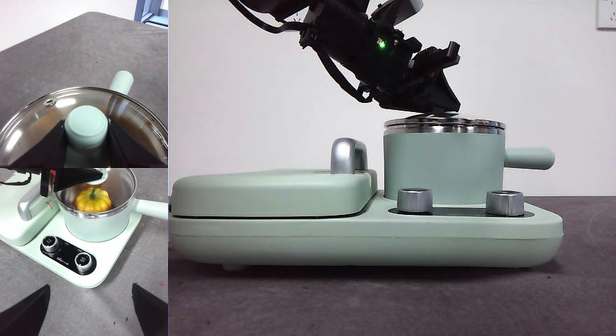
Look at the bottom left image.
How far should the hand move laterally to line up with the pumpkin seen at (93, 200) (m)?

0.007 m to the right.

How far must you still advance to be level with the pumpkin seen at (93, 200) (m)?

Roughly 0.251 m.

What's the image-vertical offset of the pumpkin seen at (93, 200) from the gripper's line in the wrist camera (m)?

0.052 m up.

